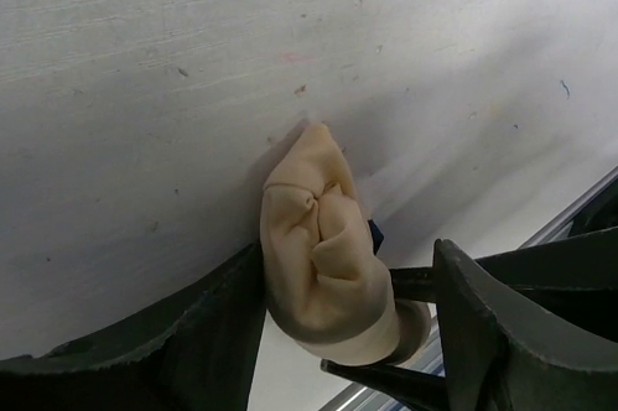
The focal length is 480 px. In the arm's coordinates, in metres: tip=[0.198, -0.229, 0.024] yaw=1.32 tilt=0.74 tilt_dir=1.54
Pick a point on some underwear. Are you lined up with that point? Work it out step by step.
Underwear: pixel (312, 237)
Spot straight below the gripper: (352, 245)
Offset right in the image ≈ -0.014 m
Offset up in the image ≈ 0.016 m
Image right, in the arm's axes = (cos(yaw), sin(yaw)) = (cos(1.32), sin(1.32)) = (0.248, 0.969)
Image up, in the arm's axes = (-sin(yaw), cos(yaw)) = (-0.969, 0.248)
Move = offset right × image right + offset up × image up = -0.014 × (0.248, 0.969) + 0.016 × (-0.969, 0.248) = (-0.019, -0.010) m
New position = tip + move = (0.198, -0.229) + (-0.019, -0.010) = (0.179, -0.239) m
Distance to move = √((-0.019)² + (-0.010)²) = 0.021 m
Lined up (within 0.02 m)? 0.021 ≥ 0.02, so no
